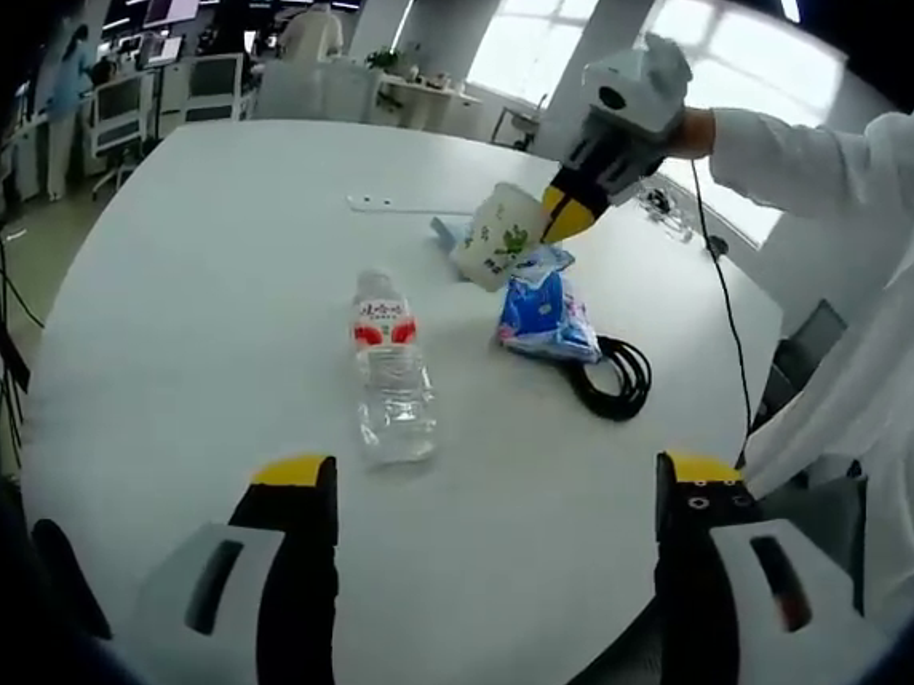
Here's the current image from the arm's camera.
If a fog effect that thickens with distance were added to this image, which of the paper cup or the blue snack packet located at column 537, row 299 would look more washed out?
Answer:
The blue snack packet
Using a depth slice that isolates whichever of the paper cup and the blue snack packet located at column 537, row 299 is nearer, would the slice exclude the blue snack packet located at column 537, row 299?
Answer:
Yes
